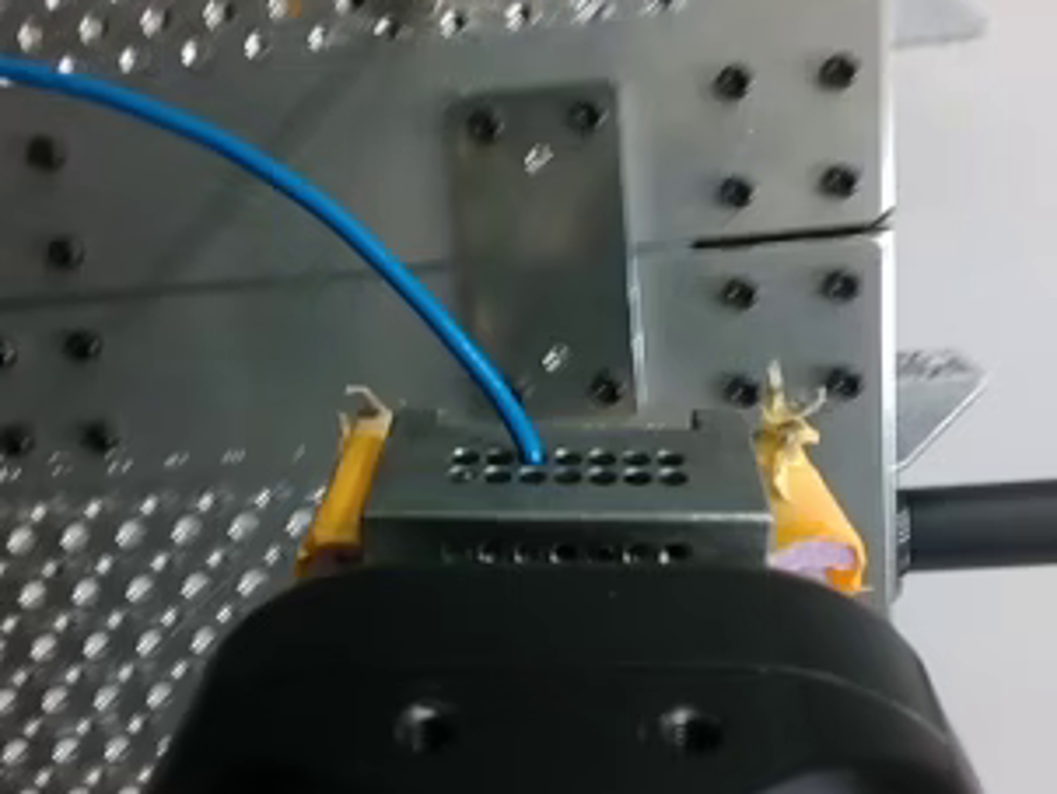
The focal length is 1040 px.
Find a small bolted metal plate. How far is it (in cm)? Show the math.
Pixel: (533, 141)
Edges: (456, 260), (623, 246)
Apparent span = sqrt((623 - 456)**2 + (260 - 246)**2) = 168 px
Real span ~ 5.3 cm
Depth = focal length * real span / apparent span = 1040 * 5.3 / 168 = 32.8 cm
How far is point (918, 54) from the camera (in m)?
0.327
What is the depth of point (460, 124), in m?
0.318
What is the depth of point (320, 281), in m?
0.337
